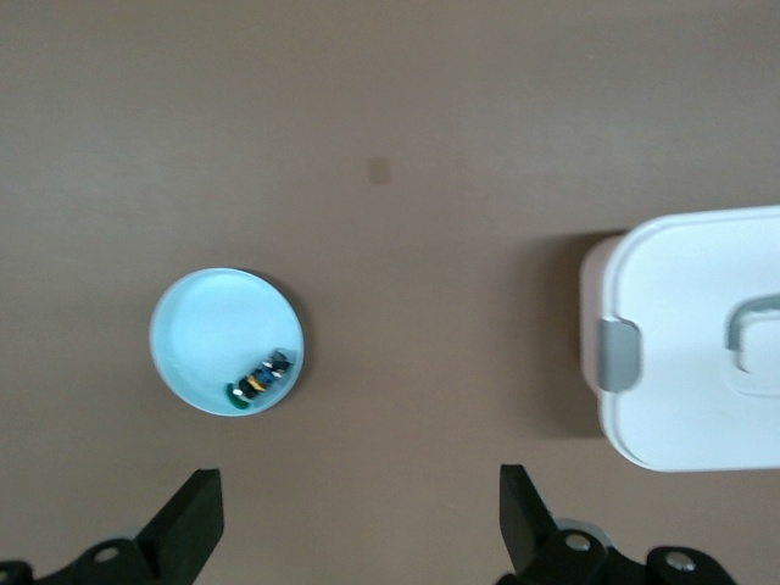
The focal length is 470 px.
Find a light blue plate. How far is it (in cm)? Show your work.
Location: (221, 319)
Edges: (150, 342), (302, 342)
Apparent size = 302 - 150 = 152 px
Physical size ≈ 18.6 cm
Depth = focal length × physical size / apparent size = 470 × 18.6 / 152 = 57.5 cm
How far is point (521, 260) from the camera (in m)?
0.559
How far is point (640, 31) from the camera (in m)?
0.512
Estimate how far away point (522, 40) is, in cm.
51.8
